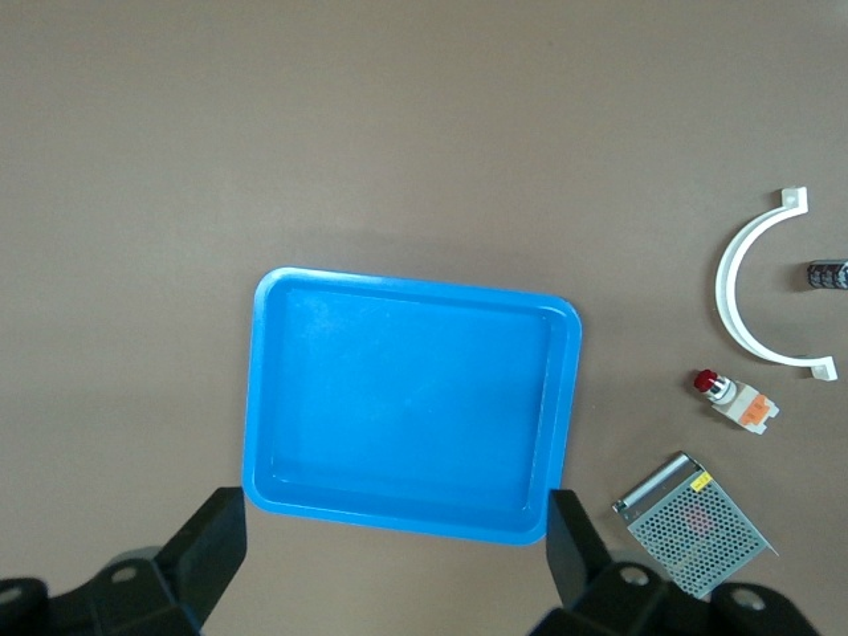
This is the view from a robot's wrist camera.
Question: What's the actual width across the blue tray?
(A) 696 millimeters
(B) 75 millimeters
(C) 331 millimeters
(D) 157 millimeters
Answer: C

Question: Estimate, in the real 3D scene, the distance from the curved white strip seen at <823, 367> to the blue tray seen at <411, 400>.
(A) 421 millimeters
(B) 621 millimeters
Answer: A

